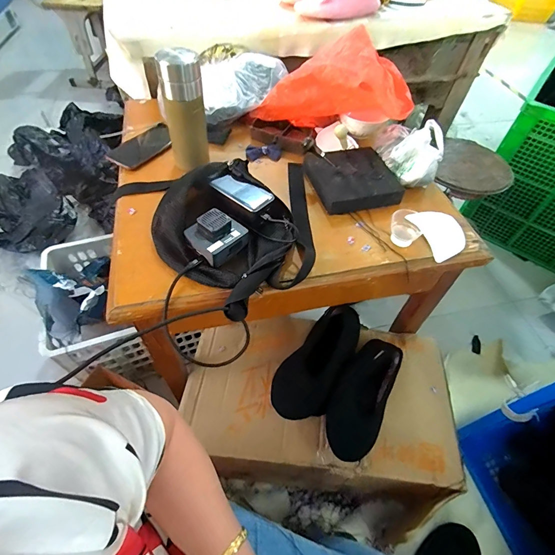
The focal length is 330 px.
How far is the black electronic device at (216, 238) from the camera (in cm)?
51.8
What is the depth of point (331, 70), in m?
0.629
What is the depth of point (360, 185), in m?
0.623
